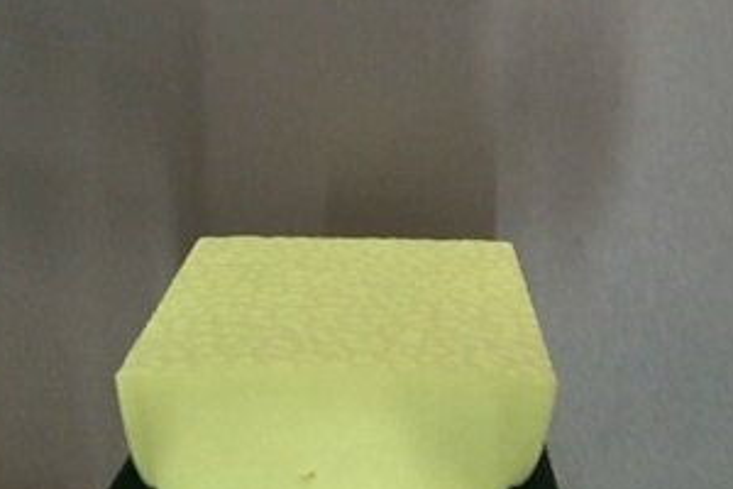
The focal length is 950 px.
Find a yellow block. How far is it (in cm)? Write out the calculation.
Pixel: (338, 399)
Opposite edges: (145, 477), (524, 477)
Apparent size = 524 - 145 = 379 px
Real size ≈ 5.3 cm
Distance = focal length * real size / apparent size = 950 * 5.3 / 379 = 13.3 cm
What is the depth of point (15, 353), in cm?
21.0
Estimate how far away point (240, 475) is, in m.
0.13
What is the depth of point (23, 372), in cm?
21.1
